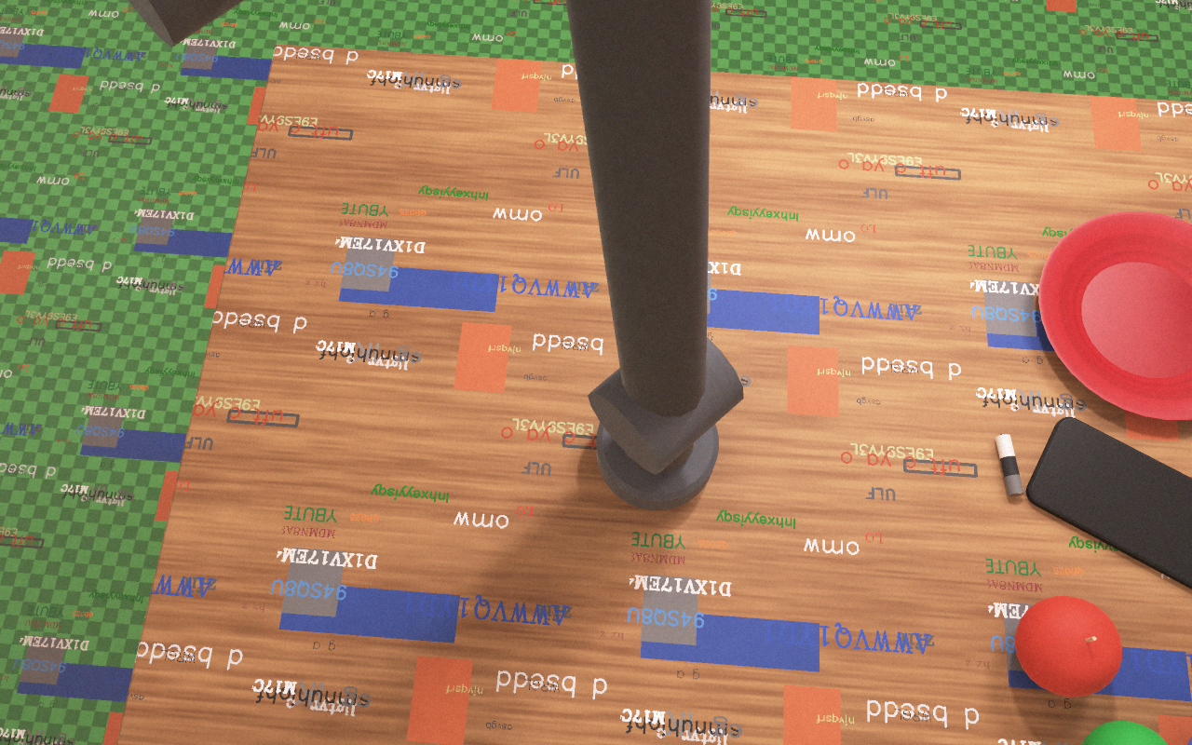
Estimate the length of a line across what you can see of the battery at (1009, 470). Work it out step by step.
Physical size ~ 4.5 cm
Edge pixels: (1001, 434), (1016, 495)
Size in the image = sqrt((1016 - 1001)**2 + (495 - 434)**2) = 63 px
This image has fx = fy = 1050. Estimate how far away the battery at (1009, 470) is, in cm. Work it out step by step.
Depth = focal length * physical size / size in the image = 1050 * 4.5 / 63 = 75.0 cm
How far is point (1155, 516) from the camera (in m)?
0.738
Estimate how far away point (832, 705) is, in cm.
70.0
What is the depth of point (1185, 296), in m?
0.803
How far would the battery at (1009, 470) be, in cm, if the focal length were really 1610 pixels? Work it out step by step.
Depth = focal length * physical size / size in the image = 1610 * 4.5 / 63 = 115.0 cm
